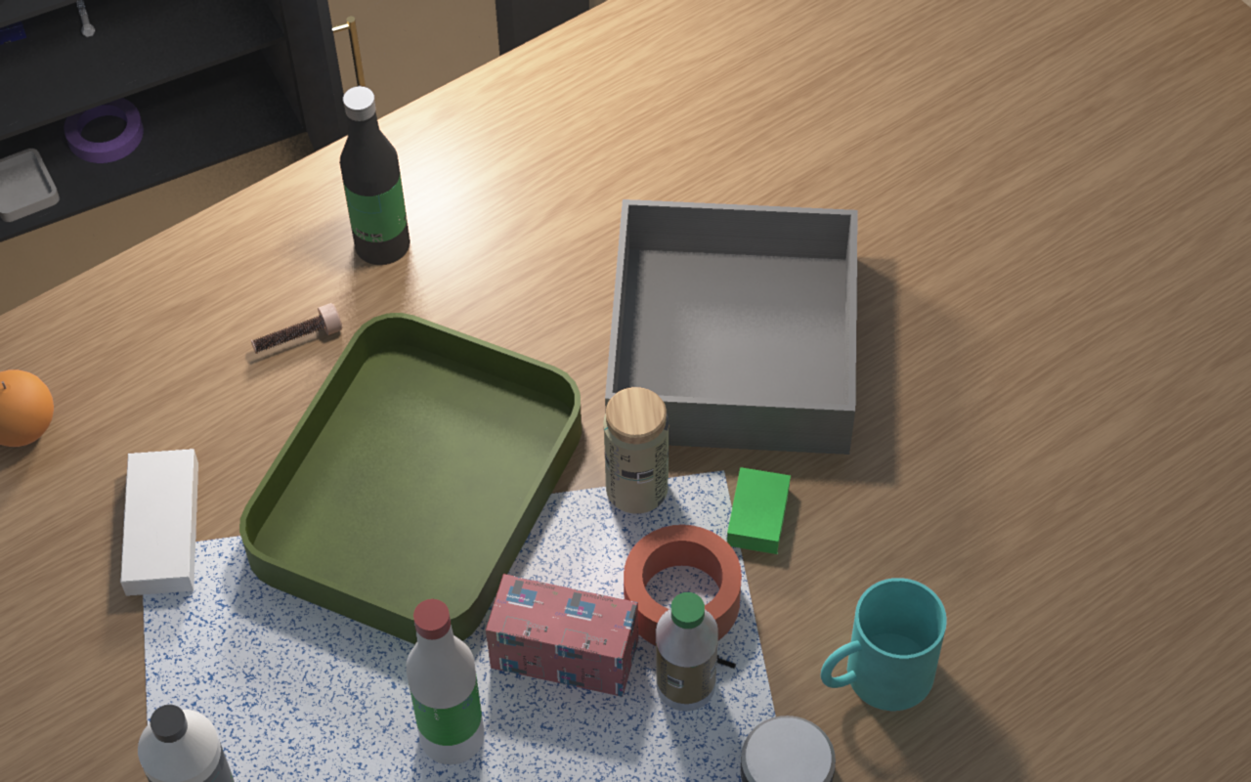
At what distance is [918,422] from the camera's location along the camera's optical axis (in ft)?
7.381

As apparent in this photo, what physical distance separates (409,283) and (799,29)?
22.05 inches

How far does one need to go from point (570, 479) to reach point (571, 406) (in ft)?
0.264

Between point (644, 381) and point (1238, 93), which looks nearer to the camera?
point (644, 381)

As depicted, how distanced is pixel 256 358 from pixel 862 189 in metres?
0.676

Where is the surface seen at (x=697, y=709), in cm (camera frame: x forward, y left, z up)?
(207.1, -6.7, -29.6)

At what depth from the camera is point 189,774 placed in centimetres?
191.3

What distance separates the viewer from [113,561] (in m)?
2.169

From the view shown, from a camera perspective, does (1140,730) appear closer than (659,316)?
Yes

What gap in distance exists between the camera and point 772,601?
2136 millimetres

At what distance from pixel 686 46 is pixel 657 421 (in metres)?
0.625

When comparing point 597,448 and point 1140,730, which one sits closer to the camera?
point 1140,730

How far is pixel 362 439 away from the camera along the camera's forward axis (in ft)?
7.351

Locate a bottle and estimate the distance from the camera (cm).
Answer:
(182,748), 190.3 cm

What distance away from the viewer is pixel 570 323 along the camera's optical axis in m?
2.325

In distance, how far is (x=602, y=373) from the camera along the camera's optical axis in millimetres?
2288

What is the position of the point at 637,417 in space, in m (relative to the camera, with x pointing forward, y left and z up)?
(2.086, -0.011, -0.025)

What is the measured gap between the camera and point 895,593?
204.7cm
